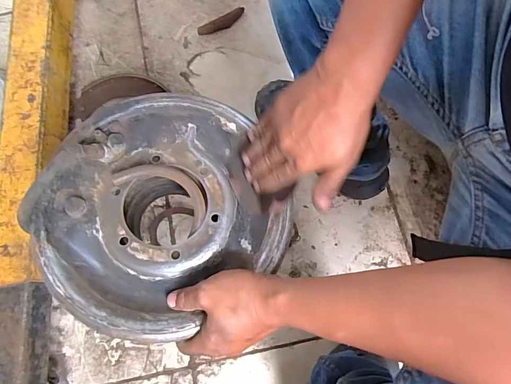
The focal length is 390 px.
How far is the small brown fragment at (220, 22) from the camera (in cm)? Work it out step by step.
Opposite edges: (197, 33), (244, 10)
Physical size ≈ 11.1 cm
Size in the image = √((244 - 197)² + (33 - 10)²) = 52 px
Depth = focal length · physical size / size in the image = 390 · 11.1 / 52 = 83.2 cm
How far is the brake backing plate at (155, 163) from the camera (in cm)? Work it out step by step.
Opposite edges: (18, 217), (292, 217)
Physical size ≈ 29.0 cm
Size in the image = 292 - 18 = 274 px
Depth = focal length · physical size / size in the image = 390 · 29.0 / 274 = 41.3 cm
